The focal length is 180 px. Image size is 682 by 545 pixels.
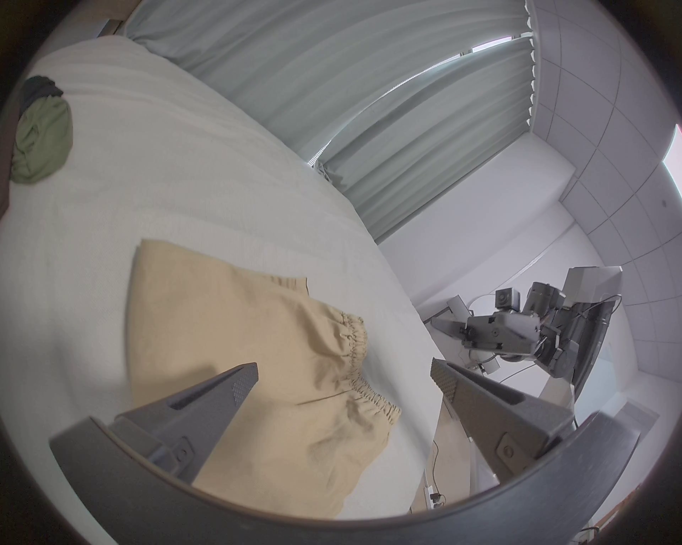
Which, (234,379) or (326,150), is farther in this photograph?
(326,150)

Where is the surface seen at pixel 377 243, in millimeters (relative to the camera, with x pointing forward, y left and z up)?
(2196, -445, 350)

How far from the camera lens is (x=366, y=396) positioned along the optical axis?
0.189 metres

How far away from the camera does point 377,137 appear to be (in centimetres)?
109.9

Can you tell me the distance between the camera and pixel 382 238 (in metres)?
2.167

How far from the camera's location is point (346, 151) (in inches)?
46.11

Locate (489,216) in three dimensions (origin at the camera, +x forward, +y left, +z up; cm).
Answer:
(160.1, -159.9, 60.5)

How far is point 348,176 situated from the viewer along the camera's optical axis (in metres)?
1.348

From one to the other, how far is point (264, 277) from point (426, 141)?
1.696 metres

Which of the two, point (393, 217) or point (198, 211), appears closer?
point (198, 211)

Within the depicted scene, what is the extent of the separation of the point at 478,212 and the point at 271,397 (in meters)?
2.316

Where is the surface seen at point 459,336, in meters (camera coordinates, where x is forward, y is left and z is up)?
(0.241, -0.180, -0.096)

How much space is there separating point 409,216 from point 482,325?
2052 mm

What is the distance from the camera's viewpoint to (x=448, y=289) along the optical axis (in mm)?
2207

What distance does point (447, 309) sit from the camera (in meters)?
2.092

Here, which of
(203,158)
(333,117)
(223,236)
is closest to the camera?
(223,236)

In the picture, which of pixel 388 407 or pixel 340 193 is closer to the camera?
pixel 388 407

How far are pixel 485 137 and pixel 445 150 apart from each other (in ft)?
1.891

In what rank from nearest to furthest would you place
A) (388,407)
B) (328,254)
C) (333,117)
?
(388,407)
(328,254)
(333,117)

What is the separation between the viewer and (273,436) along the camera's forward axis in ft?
0.300

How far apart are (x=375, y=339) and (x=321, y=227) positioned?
344 millimetres

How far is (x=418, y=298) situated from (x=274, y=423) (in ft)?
7.329

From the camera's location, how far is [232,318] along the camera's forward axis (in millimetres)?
139
